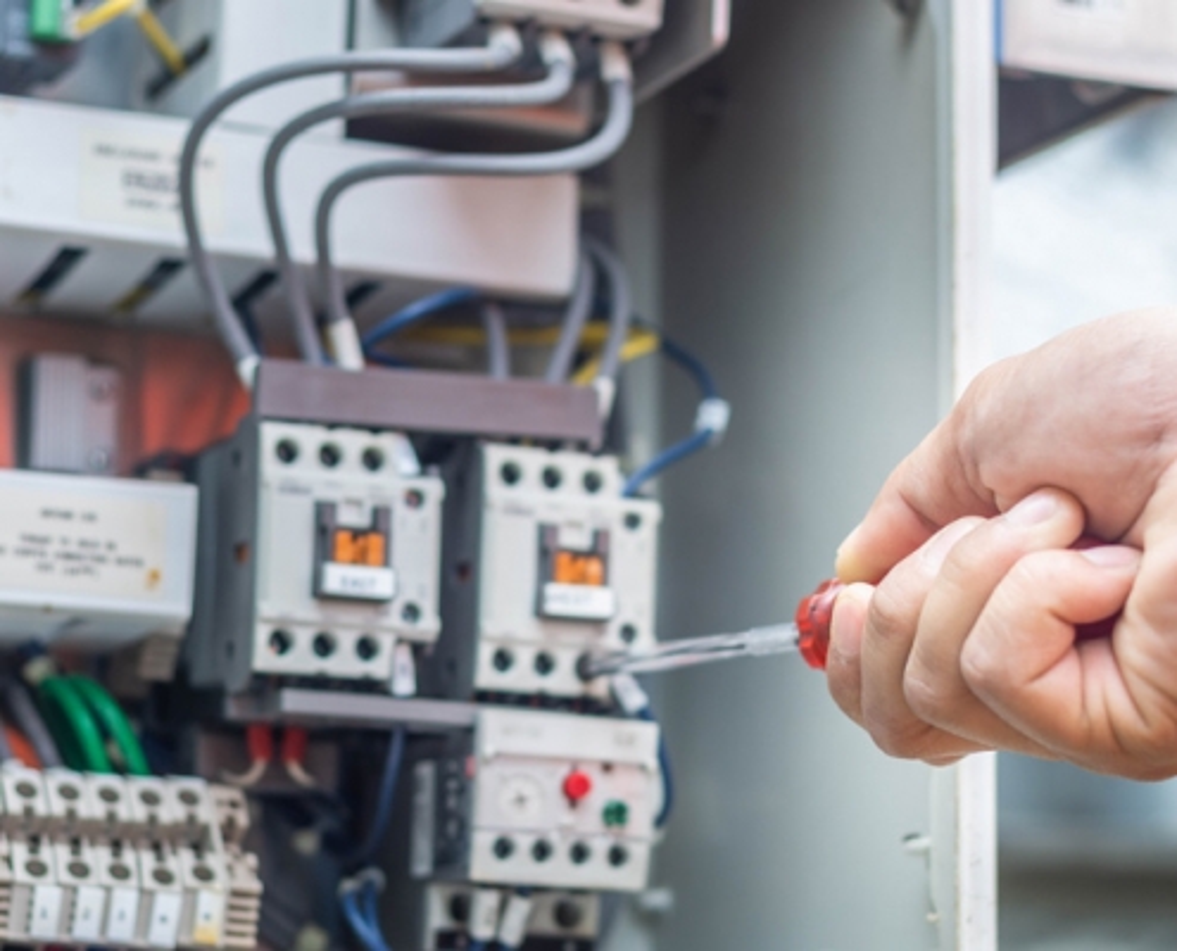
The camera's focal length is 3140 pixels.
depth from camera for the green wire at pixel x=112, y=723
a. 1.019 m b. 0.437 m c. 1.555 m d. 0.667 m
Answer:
a
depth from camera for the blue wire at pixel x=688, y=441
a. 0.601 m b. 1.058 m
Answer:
b
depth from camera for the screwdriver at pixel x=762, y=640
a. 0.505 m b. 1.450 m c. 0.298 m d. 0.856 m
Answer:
d
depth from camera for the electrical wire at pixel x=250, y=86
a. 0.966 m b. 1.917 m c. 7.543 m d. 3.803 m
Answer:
a
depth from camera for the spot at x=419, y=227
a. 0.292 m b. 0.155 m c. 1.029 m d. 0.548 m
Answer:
c
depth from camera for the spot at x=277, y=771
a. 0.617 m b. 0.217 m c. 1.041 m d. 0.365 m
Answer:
c
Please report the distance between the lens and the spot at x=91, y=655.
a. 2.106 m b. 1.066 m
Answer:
b
